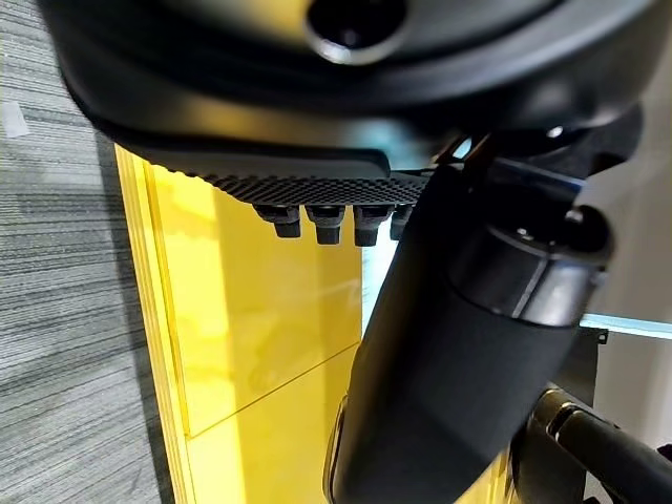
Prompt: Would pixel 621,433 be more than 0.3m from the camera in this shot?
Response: No.

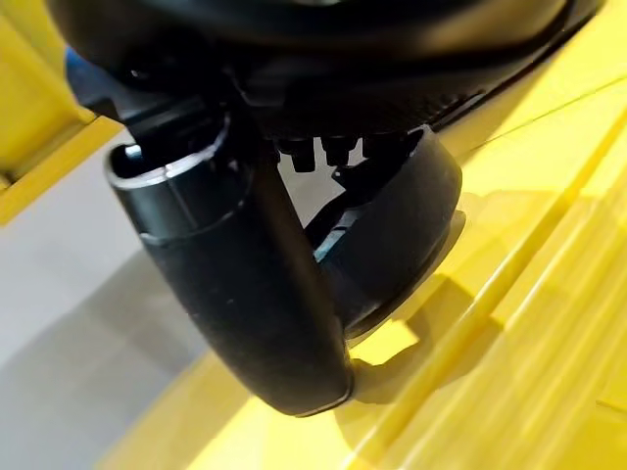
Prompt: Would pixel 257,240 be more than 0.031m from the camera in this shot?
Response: Yes.

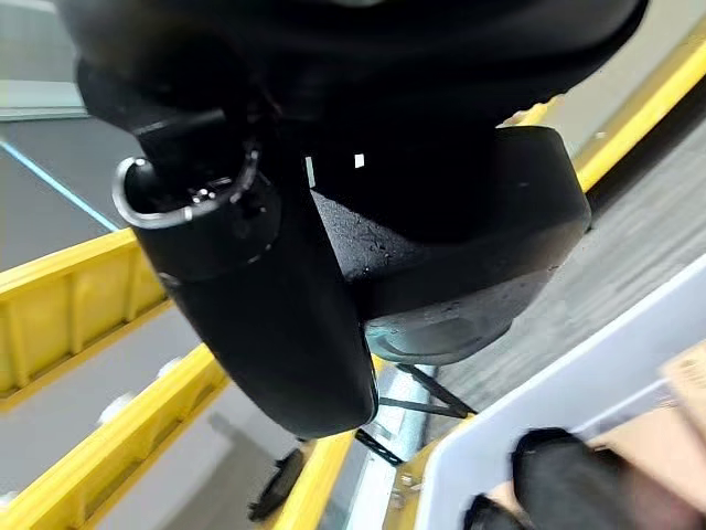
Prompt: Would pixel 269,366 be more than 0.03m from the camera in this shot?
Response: Yes.

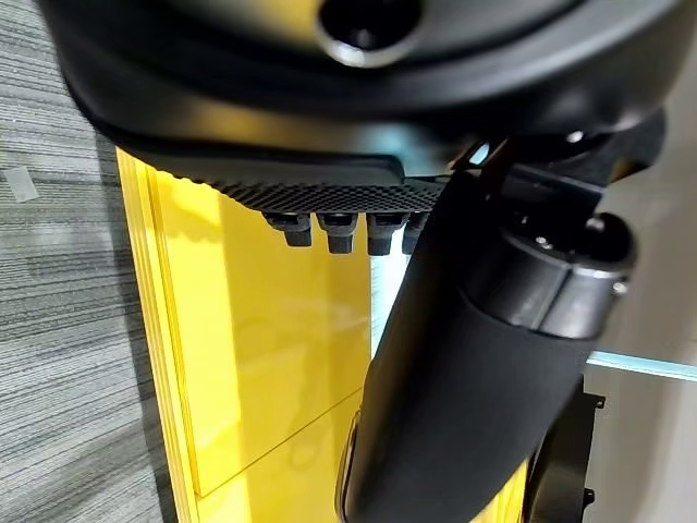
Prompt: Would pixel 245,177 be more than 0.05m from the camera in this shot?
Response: Yes.

